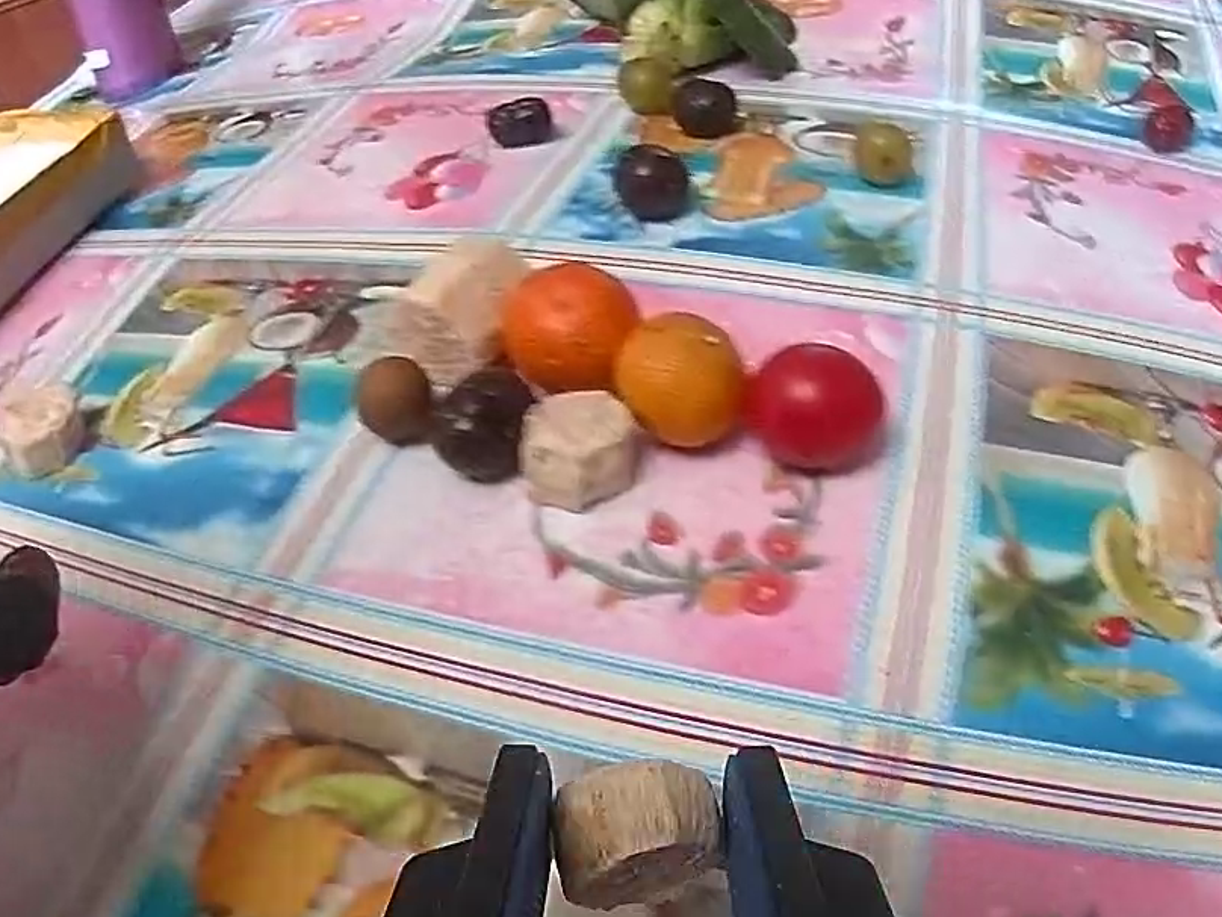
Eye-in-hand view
the orange @ 678,365 camera distance:
21 cm.
the orange @ 678,365 grasp width:
3 cm.
